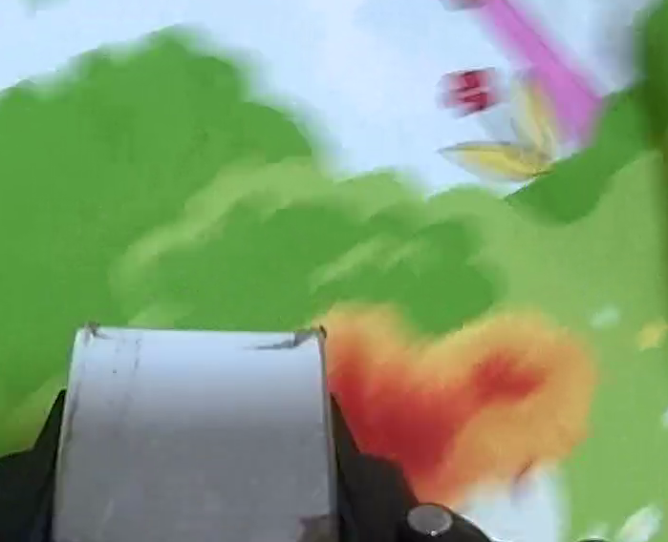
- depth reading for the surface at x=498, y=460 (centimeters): 14
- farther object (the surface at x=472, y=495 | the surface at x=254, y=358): surface at x=472, y=495
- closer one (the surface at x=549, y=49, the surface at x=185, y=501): surface at x=185, y=501
